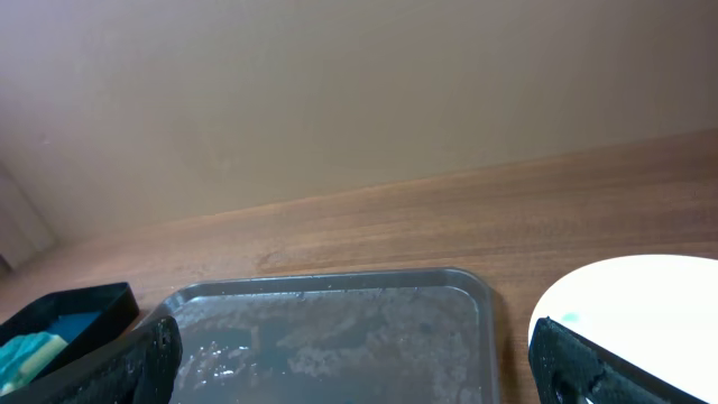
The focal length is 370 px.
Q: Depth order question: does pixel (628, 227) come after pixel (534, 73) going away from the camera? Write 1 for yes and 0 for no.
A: 0
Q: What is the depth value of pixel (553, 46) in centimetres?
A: 48.9
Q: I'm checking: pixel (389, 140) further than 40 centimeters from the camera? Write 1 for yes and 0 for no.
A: 1
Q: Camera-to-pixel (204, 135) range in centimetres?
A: 67.3
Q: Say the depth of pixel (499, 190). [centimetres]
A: 51.0
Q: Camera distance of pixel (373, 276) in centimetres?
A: 39.8
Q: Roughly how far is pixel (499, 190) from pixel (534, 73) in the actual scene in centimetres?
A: 17.2
